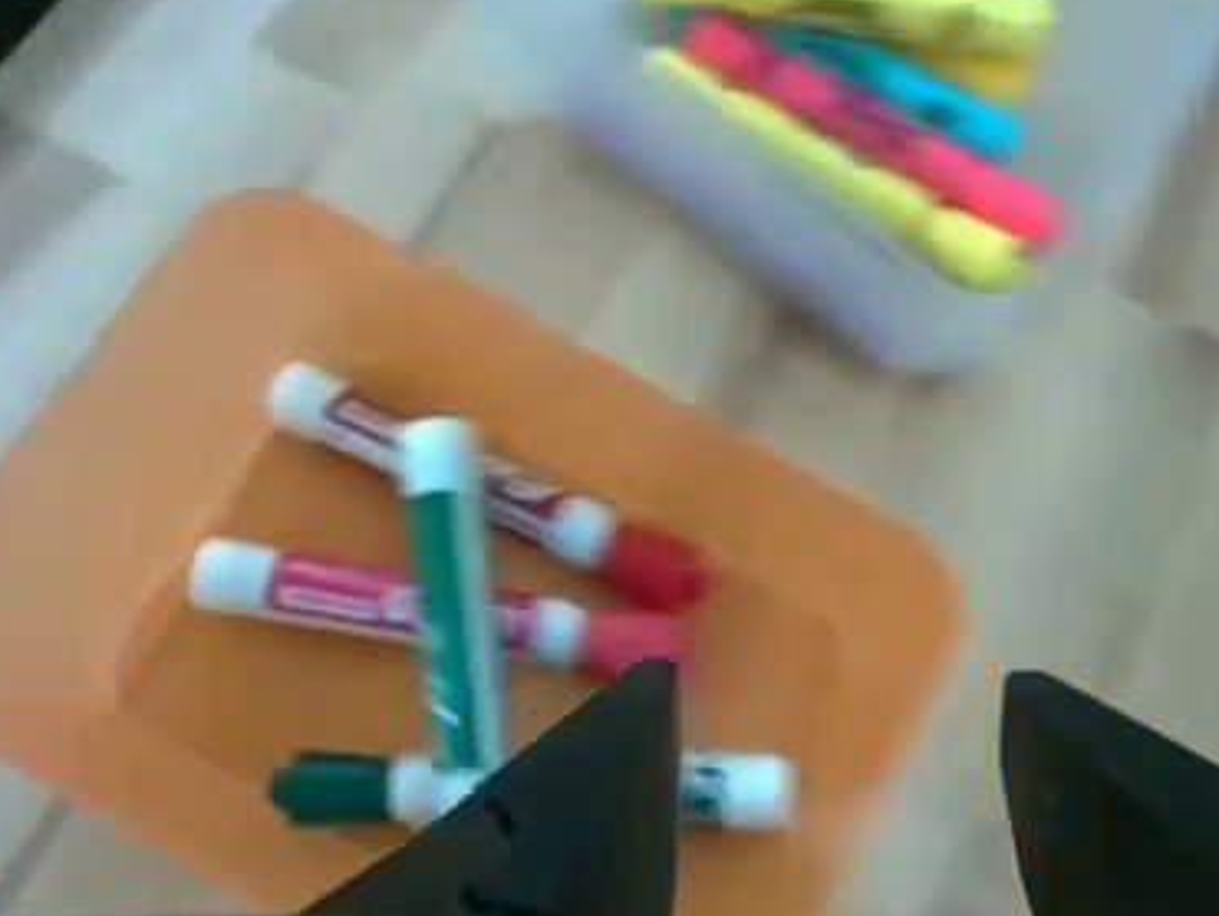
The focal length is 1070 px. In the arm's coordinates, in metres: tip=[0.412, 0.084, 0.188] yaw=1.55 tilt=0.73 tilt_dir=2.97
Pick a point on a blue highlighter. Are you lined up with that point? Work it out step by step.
Blue highlighter: pixel (980, 123)
Spot straight below the gripper: (706, 849)
Gap right in the picture ≈ 0.075 m
Gap up in the picture ≈ 0.204 m
Picture right, in the arm's axes = (cos(yaw), sin(yaw)) = (cos(1.55), sin(1.55)) = (0.021, 1.000)
Picture up, in the arm's axes = (-sin(yaw), cos(yaw)) = (-1.000, 0.021)
Move = gap right * picture right + gap up * picture up = 0.075 * (0.021, 1.000) + 0.204 * (-1.000, 0.021) = (-0.202, 0.079) m
Target = tip + move = (0.412, 0.084) + (-0.202, 0.079) = (0.210, 0.163) m
Distance to move = sqrt((-0.202)^2 + 0.079^2) = 0.217 m
Lined up (within 0.02 m)? 0.217 >= 0.02, so no
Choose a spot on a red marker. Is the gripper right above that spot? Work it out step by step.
Red marker: pixel (650, 565)
Spot straight below the gripper: (706, 849)
Gap right in the picture ≈ -0.017 m
Gap up in the picture ≈ 0.068 m
Picture right, in the arm's axes = (cos(yaw), sin(yaw)) = (cos(1.55), sin(1.55)) = (0.021, 1.000)
Picture up, in the arm's axes = (-sin(yaw), cos(yaw)) = (-1.000, 0.021)
Move = gap right * picture right + gap up * picture up = -0.017 * (0.021, 1.000) + 0.068 * (-1.000, 0.021) = (-0.068, -0.016) m
Target = tip + move = (0.412, 0.084) + (-0.068, -0.016) = (0.344, 0.068) m
Distance to move = sqrt((-0.068)^2 + (-0.016)^2) = 0.070 m
Lined up (within 0.02 m)? 0.070 >= 0.02, so no
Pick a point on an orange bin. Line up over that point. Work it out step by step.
Orange bin: pixel (143, 700)
Spot straight below the gripper: (706, 849)
Gap right in the picture ≈ -0.139 m
Gap up in the picture ≈ 0.033 m
Picture right, in the arm's axes = (cos(yaw), sin(yaw)) = (cos(1.55), sin(1.55)) = (0.021, 1.000)
Picture up, in the arm's axes = (-sin(yaw), cos(yaw)) = (-1.000, 0.021)
Move = gap right * picture right + gap up * picture up = -0.139 * (0.021, 1.000) + 0.033 * (-1.000, 0.021) = (-0.036, -0.138) m
Target = tip + move = (0.412, 0.084) + (-0.036, -0.138) = (0.376, -0.054) m
Distance to move = sqrt((-0.036)^2 + (-0.138)^2) = 0.143 m
Lined up before the move (within 0.02 m)? 0.143 >= 0.02, so no
